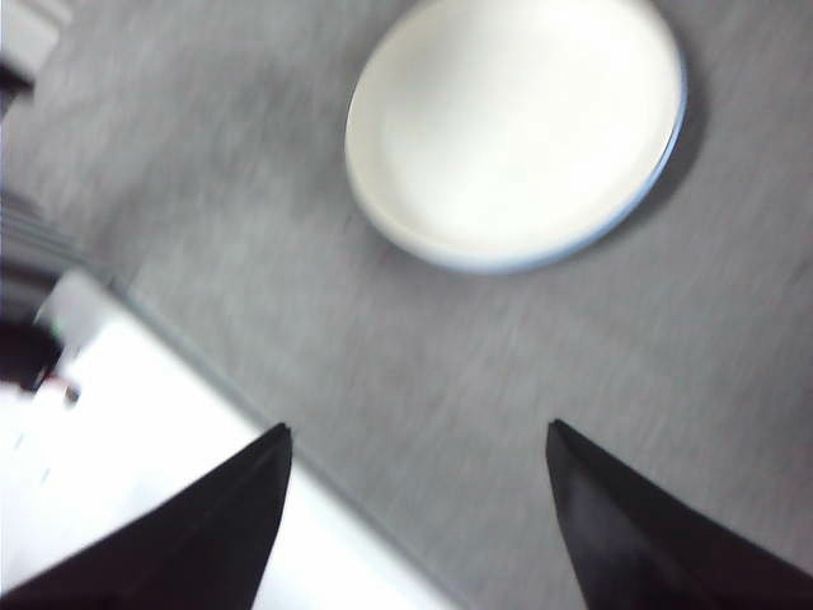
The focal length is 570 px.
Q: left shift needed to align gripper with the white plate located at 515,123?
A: no
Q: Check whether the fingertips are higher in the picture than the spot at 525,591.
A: yes
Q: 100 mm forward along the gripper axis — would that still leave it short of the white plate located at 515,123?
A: yes
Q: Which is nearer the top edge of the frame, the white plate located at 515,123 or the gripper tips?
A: the white plate located at 515,123
